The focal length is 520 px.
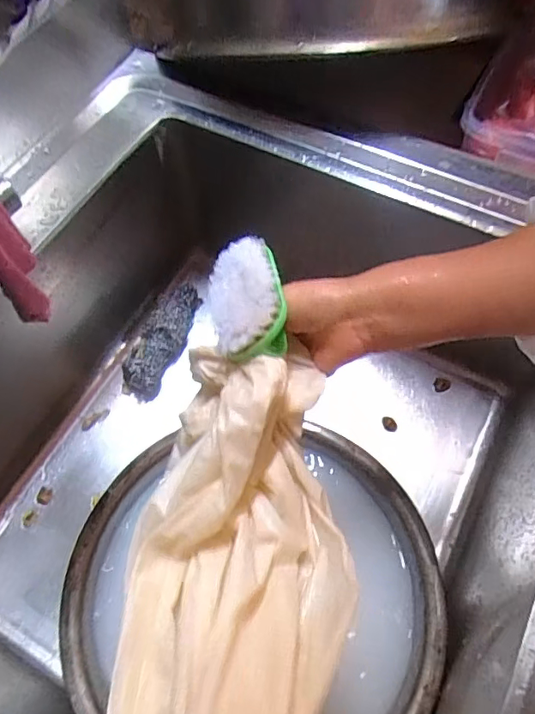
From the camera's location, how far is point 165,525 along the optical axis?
0.318 metres

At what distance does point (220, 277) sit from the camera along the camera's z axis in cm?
39.5

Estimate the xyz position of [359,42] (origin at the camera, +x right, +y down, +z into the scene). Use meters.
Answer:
(0.086, -0.295, 0.482)

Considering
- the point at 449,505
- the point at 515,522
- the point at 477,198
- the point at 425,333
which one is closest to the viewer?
the point at 425,333

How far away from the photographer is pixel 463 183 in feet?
1.688

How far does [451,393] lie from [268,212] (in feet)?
1.095

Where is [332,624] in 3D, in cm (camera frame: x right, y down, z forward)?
(3.7, 15.3, 29.8)

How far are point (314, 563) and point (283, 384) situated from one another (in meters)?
0.126

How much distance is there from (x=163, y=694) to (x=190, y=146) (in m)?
0.523

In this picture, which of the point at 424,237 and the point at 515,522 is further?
the point at 424,237

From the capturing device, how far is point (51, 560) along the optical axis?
60.4cm

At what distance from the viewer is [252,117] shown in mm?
573

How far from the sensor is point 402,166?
53.1 cm

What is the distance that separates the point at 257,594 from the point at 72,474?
425 millimetres

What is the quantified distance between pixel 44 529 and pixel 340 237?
0.499 metres

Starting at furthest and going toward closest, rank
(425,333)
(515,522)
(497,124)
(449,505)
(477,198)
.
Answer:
1. (449,505)
2. (497,124)
3. (477,198)
4. (515,522)
5. (425,333)

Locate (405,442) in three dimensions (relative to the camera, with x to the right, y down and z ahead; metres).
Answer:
(0.177, 0.110, 0.665)

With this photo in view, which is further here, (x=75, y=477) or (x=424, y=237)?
(x=75, y=477)

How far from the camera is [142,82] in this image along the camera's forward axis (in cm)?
61.0

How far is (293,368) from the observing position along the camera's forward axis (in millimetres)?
379

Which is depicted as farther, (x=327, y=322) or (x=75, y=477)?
(x=75, y=477)

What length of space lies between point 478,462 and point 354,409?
0.162m

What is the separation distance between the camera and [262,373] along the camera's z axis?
31.7cm
